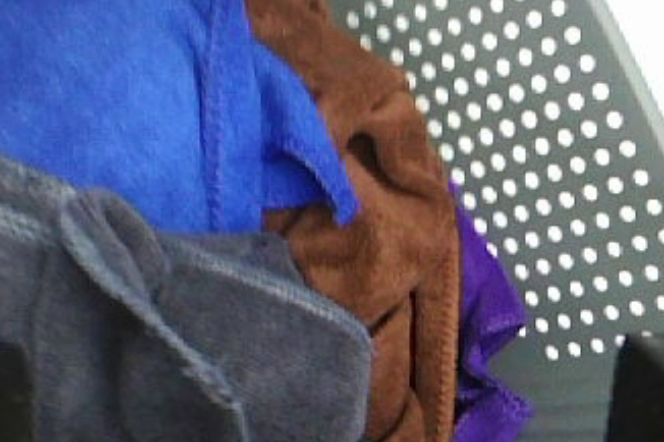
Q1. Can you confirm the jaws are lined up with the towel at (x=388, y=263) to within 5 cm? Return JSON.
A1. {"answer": false}

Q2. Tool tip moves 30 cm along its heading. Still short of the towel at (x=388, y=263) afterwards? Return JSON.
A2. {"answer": false}

